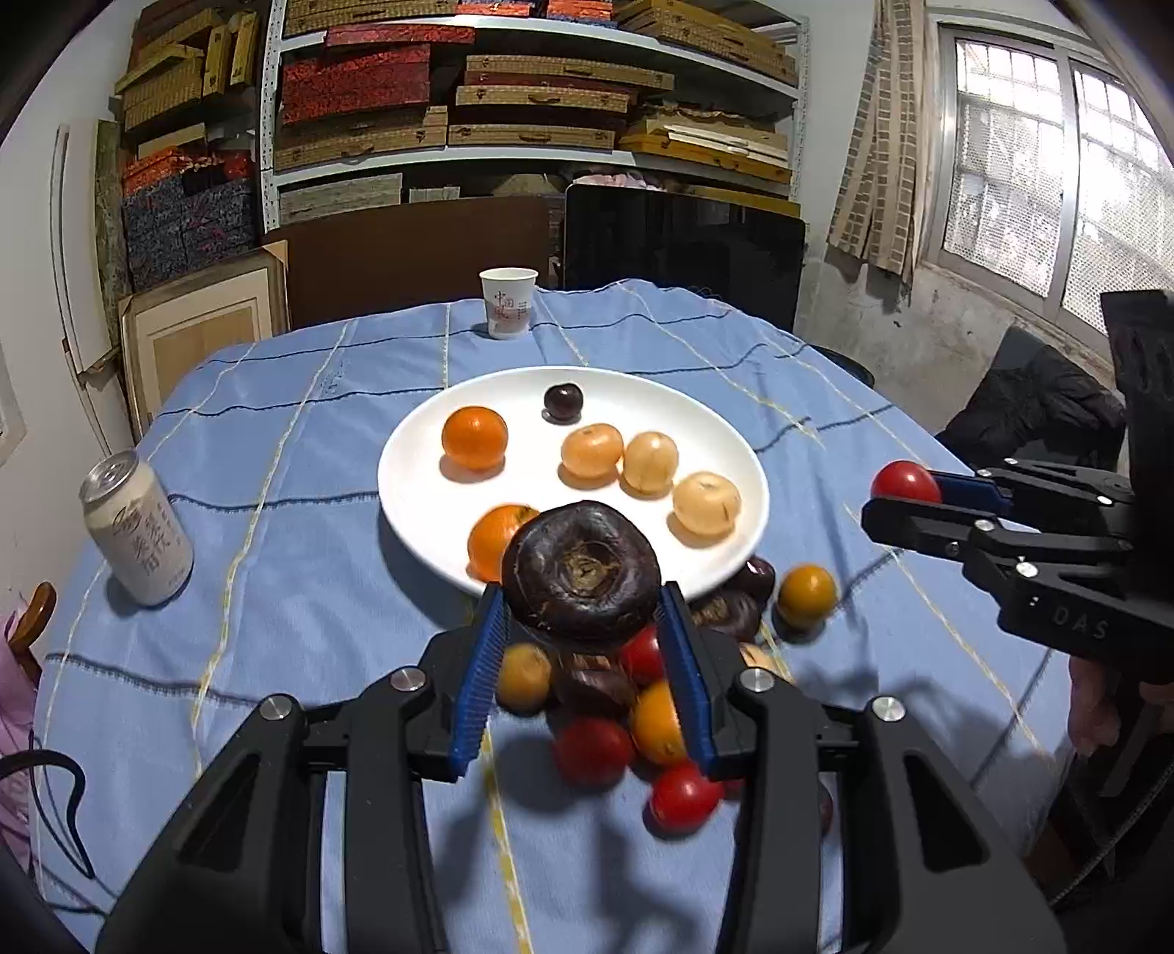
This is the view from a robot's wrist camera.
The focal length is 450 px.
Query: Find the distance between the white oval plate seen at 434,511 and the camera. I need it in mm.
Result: Estimated at 279 mm.
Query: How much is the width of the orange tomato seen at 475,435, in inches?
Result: 1.8 in wide.
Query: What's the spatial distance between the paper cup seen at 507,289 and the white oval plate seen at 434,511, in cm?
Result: Roughly 34.0 cm.
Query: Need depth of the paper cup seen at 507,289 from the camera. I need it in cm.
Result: Roughly 50.6 cm.
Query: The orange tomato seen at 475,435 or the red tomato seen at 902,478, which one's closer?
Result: Should be the red tomato.
